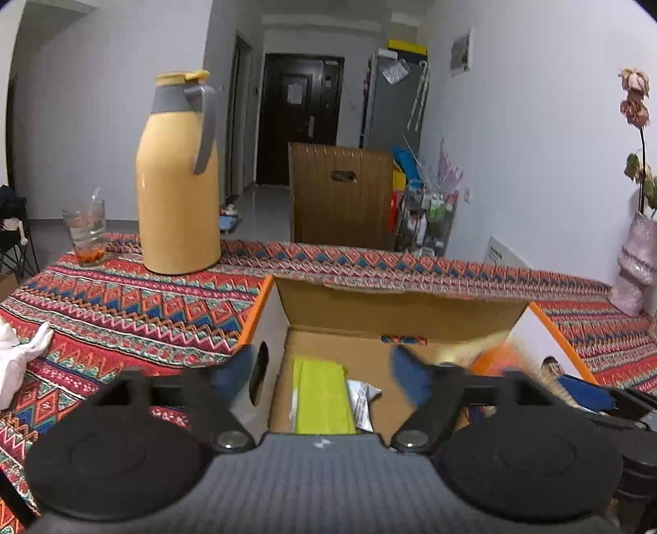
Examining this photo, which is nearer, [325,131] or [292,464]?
[292,464]

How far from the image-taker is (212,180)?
0.424 meters

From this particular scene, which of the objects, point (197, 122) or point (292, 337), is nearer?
point (292, 337)

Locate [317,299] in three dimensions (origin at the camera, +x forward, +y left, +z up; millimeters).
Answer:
(331, 7, -26)

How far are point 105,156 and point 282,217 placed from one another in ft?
6.430

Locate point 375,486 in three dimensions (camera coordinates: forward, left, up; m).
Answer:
(0.045, -0.009, -0.038)

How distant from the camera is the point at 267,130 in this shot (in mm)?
4175

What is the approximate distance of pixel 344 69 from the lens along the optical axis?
3.732 m

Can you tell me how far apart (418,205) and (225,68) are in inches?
91.70

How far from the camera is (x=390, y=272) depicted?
51.5 cm

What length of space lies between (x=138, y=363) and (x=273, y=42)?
476.2cm

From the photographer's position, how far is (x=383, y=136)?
263.5cm

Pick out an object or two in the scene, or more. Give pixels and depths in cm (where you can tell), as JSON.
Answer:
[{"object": "silvery wrapper", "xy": [360, 399], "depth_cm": 23.7}, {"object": "green pack", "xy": [322, 400]}, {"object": "box", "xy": [394, 316], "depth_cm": 33.8}]

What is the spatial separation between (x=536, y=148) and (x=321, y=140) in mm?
3710

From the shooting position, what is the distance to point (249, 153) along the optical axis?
399.6 cm

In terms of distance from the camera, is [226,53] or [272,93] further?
[272,93]

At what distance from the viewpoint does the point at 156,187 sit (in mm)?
377

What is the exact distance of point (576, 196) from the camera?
0.789m
